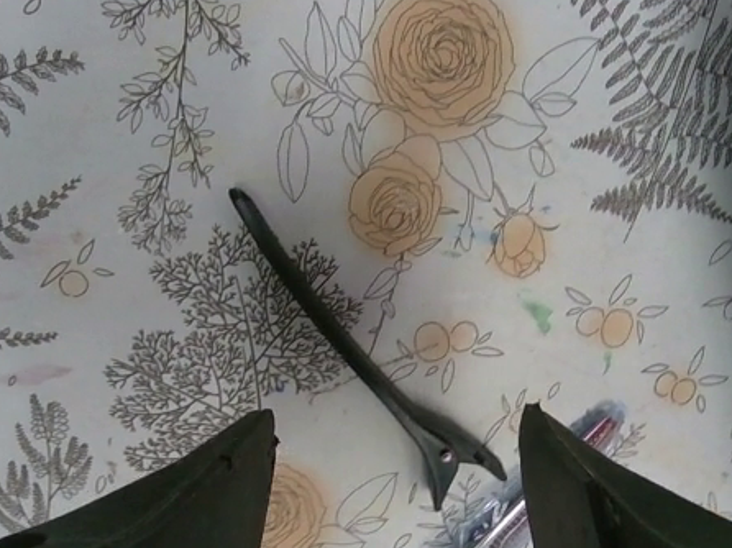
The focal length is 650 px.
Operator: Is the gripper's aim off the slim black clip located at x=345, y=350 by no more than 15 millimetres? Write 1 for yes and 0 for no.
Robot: 0
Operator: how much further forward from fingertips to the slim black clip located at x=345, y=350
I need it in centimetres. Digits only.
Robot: 3.9
